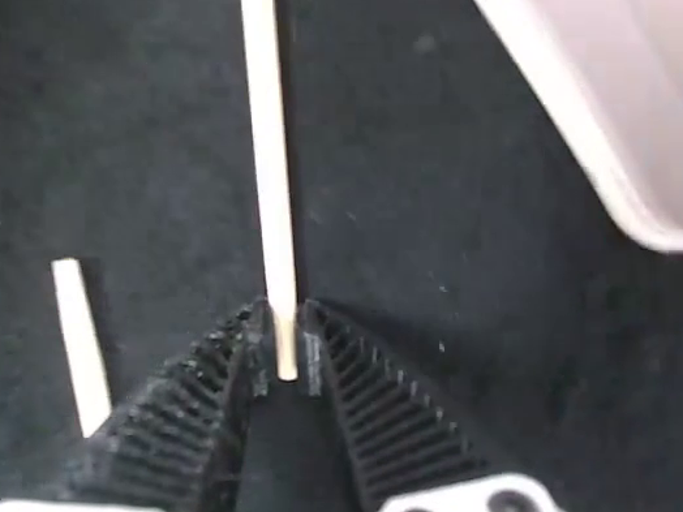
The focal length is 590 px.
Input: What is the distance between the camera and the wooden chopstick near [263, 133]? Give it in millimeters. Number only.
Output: 111
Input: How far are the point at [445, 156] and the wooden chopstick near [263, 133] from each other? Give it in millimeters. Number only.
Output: 36
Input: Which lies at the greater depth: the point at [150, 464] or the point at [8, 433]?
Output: point at [8, 433]
